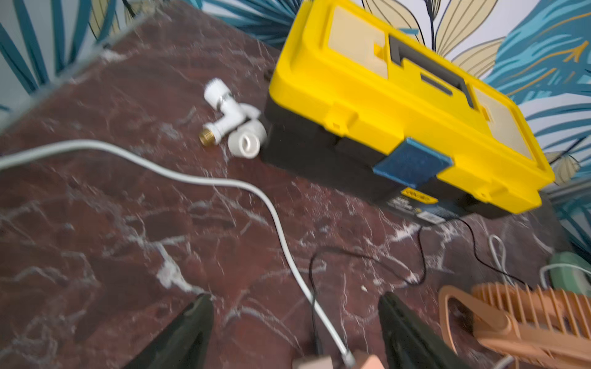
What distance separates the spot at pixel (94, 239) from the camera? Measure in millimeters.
216 millimeters
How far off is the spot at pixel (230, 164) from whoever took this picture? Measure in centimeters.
30.5 centimeters
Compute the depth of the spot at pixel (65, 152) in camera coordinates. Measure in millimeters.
239 millimeters
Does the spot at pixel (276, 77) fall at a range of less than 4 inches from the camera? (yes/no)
no
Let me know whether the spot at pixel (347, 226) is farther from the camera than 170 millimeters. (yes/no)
yes
